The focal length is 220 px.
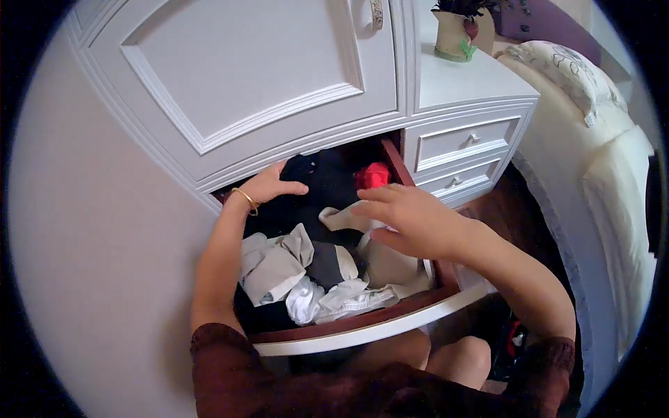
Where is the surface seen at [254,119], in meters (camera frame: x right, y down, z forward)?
(-0.133, -0.140, 0.317)

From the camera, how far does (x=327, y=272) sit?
14.30 inches

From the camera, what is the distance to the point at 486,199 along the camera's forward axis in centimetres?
82.0

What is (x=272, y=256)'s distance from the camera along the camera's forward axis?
0.363m

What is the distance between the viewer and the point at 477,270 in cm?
18.1

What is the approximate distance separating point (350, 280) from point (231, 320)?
0.679ft

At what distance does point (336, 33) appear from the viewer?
0.779 ft

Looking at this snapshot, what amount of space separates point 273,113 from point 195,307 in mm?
335

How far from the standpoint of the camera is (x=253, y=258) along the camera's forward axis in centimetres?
36.0

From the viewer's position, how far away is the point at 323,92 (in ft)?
1.037

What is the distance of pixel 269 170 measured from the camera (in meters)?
0.377

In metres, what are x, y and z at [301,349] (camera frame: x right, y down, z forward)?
(-0.047, 0.203, 0.248)

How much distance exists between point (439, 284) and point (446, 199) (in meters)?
0.548

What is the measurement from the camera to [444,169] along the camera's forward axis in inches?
23.13

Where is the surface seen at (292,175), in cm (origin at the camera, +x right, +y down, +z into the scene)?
(-7.6, -5.2, 38.0)
